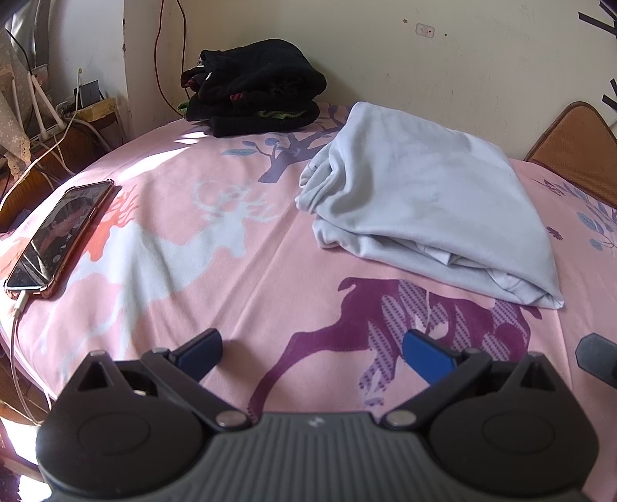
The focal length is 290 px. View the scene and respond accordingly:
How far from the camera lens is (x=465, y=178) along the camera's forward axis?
0.228m

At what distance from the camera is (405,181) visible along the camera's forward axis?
0.746 ft

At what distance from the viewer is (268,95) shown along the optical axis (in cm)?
36.1

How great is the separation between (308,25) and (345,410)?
0.606m

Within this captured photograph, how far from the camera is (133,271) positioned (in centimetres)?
17.2

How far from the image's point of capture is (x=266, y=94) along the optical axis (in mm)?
360

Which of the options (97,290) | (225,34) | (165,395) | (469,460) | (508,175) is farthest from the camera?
(225,34)

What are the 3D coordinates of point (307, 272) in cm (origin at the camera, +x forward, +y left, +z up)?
(18.8, 0.5, -0.5)

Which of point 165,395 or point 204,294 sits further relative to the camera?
point 204,294

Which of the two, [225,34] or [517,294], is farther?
[225,34]

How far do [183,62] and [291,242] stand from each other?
623 mm

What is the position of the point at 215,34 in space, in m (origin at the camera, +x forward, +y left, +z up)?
(0.452, 0.220, 0.505)

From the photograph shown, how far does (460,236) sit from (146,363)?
0.196 m

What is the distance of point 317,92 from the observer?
1.255 feet

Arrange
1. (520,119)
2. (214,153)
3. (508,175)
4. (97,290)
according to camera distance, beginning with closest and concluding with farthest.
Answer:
(97,290)
(508,175)
(214,153)
(520,119)

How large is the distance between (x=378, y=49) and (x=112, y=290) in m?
0.554

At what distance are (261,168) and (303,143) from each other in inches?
3.87

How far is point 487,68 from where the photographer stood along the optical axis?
369mm

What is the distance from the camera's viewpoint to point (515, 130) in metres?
0.426

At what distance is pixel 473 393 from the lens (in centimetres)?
7.4

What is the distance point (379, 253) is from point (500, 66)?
50.0 cm

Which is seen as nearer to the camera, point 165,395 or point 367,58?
point 165,395

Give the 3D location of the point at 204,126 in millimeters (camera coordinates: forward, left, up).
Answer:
(405, 181, 225)
